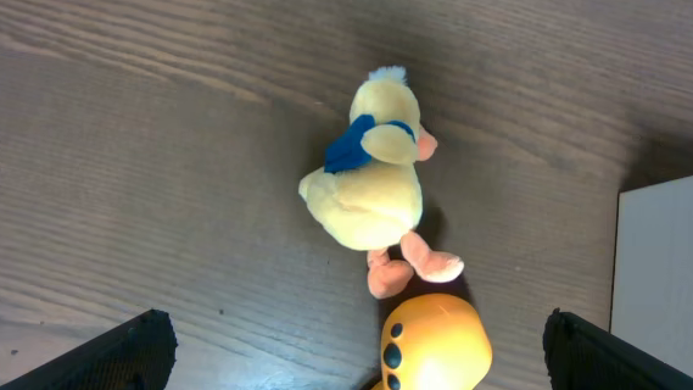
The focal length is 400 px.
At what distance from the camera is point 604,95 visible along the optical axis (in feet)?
1.026

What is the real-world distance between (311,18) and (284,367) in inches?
10.36

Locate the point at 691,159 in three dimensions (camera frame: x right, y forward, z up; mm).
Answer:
(275, 307, 29)

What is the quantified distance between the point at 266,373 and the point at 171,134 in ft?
0.607

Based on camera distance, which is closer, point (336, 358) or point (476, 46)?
point (336, 358)

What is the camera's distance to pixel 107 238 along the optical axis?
0.282m

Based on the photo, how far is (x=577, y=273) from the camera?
289 mm

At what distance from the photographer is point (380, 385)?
0.257 metres

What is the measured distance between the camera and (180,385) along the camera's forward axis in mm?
267

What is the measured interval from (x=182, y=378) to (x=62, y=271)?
112mm

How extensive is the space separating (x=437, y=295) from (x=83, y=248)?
246 mm

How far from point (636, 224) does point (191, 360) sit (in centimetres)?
32.7

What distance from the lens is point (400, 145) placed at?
8.94 inches

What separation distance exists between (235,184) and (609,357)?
26.0cm

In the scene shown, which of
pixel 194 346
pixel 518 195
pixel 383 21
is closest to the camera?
pixel 194 346

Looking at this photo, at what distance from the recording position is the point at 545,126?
0.307 m

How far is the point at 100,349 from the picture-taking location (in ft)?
0.241

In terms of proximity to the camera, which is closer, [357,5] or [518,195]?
[518,195]

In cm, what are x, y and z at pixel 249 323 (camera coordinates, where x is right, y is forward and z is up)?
(-6.7, 27.6, -8.9)

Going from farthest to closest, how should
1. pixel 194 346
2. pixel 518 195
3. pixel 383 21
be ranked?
pixel 383 21, pixel 518 195, pixel 194 346

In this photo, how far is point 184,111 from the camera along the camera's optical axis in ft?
0.983

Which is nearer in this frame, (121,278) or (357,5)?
(121,278)

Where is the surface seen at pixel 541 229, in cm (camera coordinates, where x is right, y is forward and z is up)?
(14.7, 29.3, -2.6)
